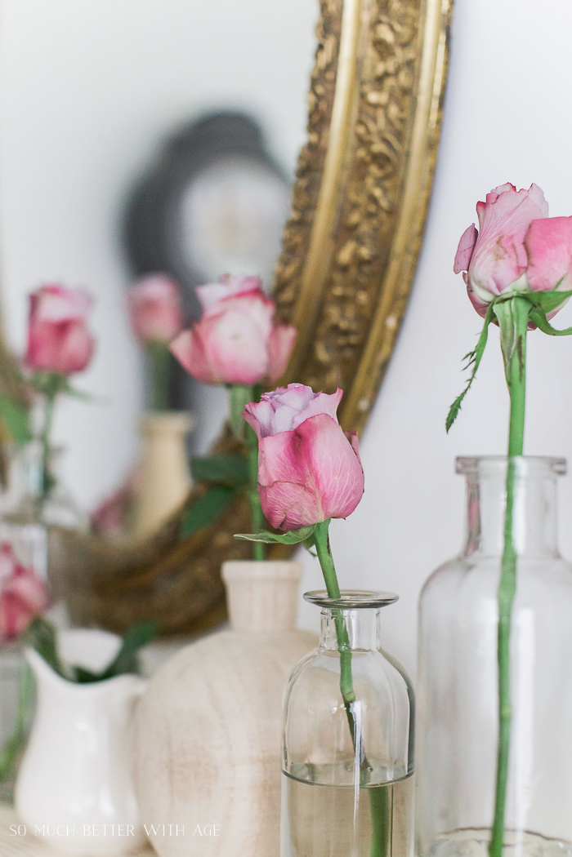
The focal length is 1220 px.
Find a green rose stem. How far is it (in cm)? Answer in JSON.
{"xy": [252, 452], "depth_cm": 59.0}
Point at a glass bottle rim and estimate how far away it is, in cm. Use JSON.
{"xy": [502, 464], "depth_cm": 44.7}
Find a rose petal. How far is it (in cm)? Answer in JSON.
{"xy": [502, 239], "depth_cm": 42.5}
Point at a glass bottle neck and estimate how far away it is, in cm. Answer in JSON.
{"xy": [523, 504], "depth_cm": 44.9}
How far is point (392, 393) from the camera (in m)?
0.607
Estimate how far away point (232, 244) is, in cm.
71.4
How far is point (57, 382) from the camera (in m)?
0.781
